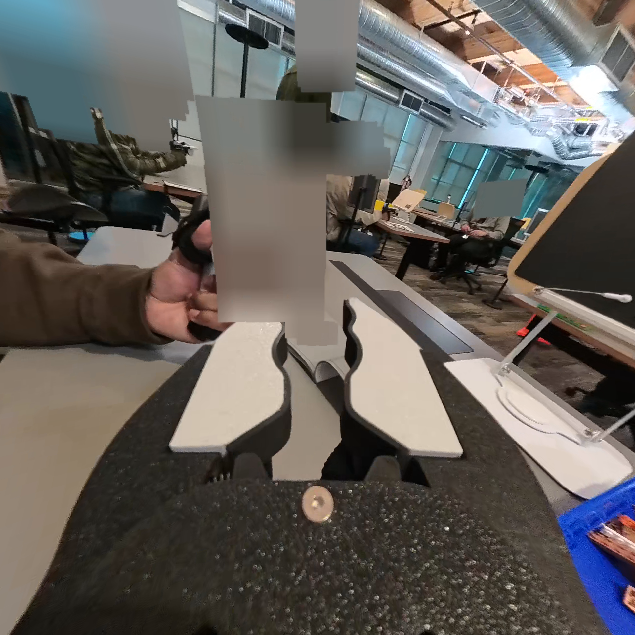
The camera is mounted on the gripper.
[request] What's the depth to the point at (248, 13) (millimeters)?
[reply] 4558 millimeters.
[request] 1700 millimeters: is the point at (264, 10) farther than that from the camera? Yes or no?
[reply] Yes.
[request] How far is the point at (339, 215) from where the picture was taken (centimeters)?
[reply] 224 centimeters.
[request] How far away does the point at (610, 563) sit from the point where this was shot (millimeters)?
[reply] 247 millimeters.
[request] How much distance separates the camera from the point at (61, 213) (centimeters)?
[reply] 41 centimeters.
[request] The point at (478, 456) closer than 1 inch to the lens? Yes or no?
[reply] No.
